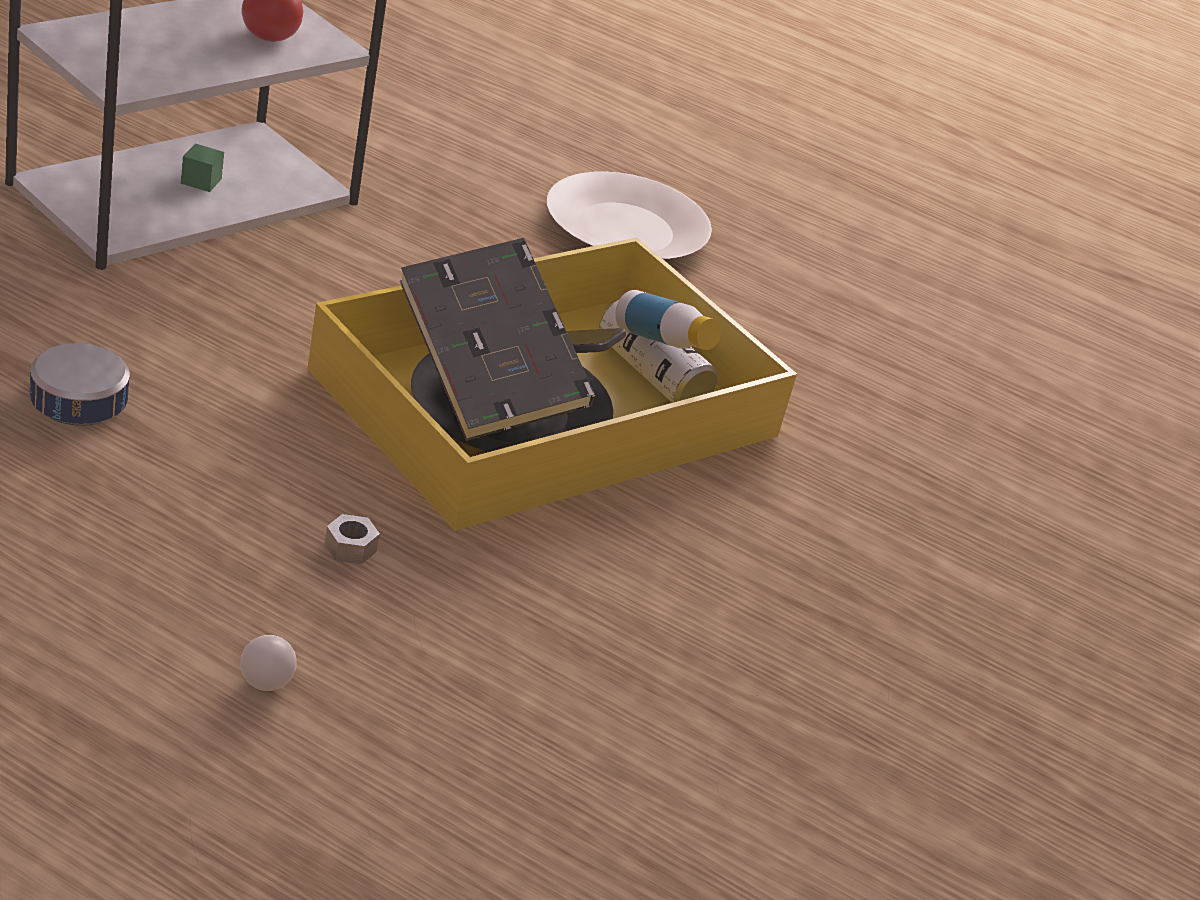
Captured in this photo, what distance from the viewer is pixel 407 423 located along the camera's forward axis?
5.780 ft

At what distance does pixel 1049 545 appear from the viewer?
1895mm

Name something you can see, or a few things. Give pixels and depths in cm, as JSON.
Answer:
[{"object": "ball", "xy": [268, 662], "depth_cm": 150.9}, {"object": "block", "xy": [202, 167], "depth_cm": 208.0}]

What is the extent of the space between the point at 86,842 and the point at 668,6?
169.2 cm

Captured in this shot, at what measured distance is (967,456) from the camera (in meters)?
1.991

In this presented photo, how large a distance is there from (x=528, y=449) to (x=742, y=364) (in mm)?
318

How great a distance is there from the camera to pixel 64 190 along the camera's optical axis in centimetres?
204.1

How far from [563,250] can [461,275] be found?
1.126 ft

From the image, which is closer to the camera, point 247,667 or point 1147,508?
point 247,667

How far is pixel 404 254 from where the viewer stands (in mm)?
2092

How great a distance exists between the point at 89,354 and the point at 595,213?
663 millimetres

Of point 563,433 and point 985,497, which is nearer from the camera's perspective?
point 563,433

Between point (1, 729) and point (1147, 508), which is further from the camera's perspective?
point (1147, 508)

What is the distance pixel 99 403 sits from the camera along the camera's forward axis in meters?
1.743

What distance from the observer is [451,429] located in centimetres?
182.7

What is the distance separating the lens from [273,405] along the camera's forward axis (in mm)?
1834

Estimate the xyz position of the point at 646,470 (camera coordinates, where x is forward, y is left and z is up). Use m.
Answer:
(1.856, -0.043, -0.019)

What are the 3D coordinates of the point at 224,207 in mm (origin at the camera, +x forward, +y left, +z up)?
(2075, 391, 252)
